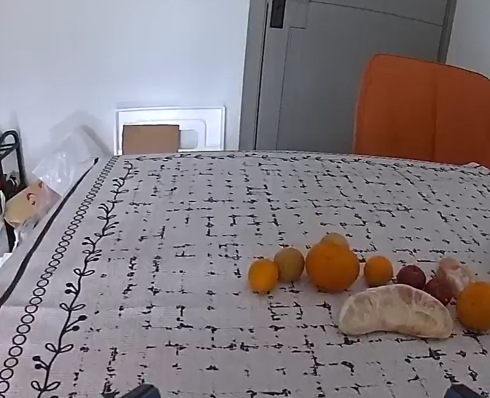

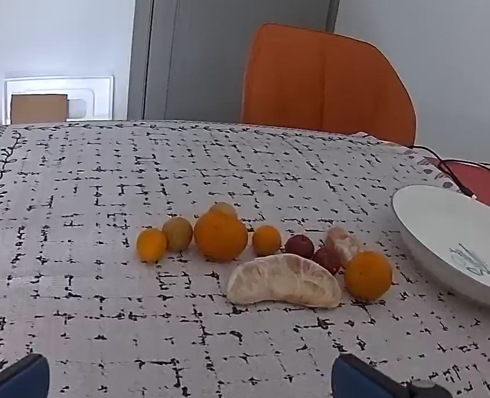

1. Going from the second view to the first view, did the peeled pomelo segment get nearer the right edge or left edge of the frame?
right edge
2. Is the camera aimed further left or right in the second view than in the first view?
right
